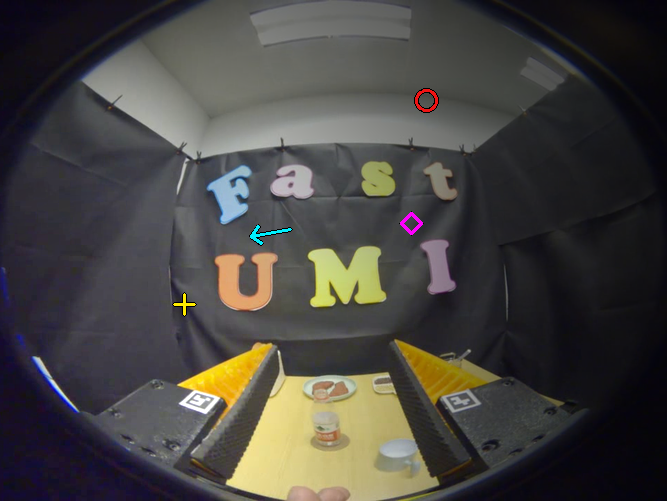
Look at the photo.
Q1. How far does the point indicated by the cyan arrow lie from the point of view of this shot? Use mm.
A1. About 1020 millimeters

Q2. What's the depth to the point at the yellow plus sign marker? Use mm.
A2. About 895 millimeters

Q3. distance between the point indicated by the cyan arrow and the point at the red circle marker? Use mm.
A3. About 2440 millimeters

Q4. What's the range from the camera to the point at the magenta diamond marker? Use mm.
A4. About 1052 millimeters

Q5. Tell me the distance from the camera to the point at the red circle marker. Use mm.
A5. About 1756 millimeters

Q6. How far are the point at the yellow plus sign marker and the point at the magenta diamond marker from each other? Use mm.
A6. About 1222 millimeters

